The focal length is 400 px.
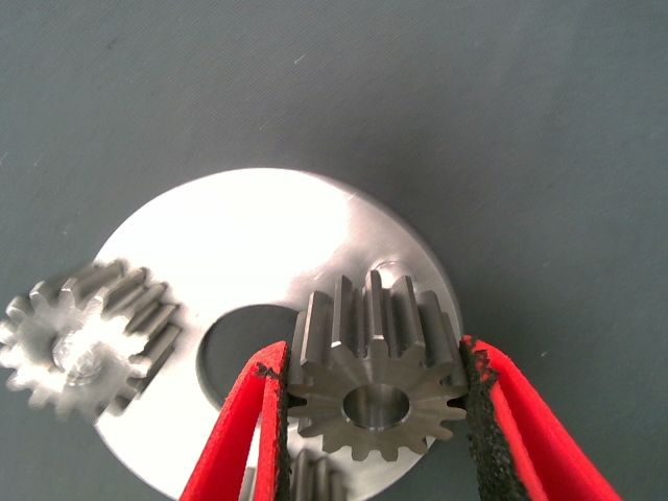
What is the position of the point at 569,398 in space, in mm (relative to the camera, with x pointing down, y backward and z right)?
(62, -160, 92)

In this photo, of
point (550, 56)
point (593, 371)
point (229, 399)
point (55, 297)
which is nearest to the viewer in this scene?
point (229, 399)

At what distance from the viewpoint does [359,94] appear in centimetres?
13.3

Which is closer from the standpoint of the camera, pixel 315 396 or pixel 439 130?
pixel 315 396

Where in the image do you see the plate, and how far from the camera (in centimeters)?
(261, 241), 13.2 centimeters

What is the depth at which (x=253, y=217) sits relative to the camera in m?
0.13

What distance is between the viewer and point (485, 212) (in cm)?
14.3

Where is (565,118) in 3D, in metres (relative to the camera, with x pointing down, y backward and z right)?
(-0.044, -0.137, 0.078)

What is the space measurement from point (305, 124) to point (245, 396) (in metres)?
0.09

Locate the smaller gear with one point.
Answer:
(375, 384)

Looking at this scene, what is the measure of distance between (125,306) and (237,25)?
94 mm

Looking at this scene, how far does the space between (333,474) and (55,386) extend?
0.307 ft

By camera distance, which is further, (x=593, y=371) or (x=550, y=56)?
(x=593, y=371)

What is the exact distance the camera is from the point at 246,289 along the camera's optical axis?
136 millimetres

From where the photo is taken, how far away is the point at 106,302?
0.12 meters

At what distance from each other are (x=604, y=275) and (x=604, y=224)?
20mm

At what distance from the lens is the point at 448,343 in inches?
3.42

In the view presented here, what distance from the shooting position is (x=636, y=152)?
0.463 ft

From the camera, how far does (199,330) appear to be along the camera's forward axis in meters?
0.14
